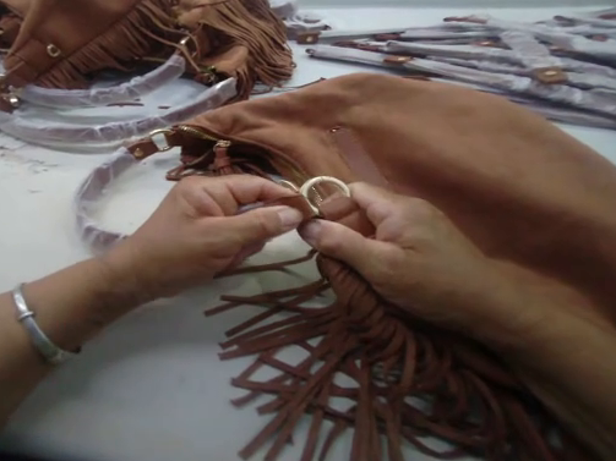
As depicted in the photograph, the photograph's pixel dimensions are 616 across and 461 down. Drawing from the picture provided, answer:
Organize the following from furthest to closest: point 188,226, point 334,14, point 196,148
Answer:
point 334,14 → point 196,148 → point 188,226

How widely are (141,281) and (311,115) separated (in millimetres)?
242

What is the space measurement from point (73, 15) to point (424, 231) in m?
0.427

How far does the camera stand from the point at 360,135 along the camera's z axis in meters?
0.345

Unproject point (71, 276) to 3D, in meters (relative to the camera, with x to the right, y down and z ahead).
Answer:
(-0.123, 0.034, 0.196)

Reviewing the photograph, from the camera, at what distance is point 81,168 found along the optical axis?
1.090ft

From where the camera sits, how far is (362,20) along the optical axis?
2.140 feet

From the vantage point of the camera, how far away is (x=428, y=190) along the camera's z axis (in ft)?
1.080

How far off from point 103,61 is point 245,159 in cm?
25.4

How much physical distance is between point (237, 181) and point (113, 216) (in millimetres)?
141

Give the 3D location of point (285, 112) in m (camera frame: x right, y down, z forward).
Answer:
(-0.017, -0.138, 0.331)

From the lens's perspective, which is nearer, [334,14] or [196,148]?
[196,148]

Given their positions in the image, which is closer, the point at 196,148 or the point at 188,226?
the point at 188,226

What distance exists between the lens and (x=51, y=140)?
0.328m

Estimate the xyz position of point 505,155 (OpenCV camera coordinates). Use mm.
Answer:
(138, -75, 311)

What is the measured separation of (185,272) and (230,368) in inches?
3.56

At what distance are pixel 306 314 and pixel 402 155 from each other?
177 millimetres

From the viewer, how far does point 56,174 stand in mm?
322

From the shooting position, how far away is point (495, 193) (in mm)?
306

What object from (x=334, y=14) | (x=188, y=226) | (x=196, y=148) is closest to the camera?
(x=188, y=226)

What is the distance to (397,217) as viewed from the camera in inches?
9.01

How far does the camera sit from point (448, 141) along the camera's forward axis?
0.319 meters
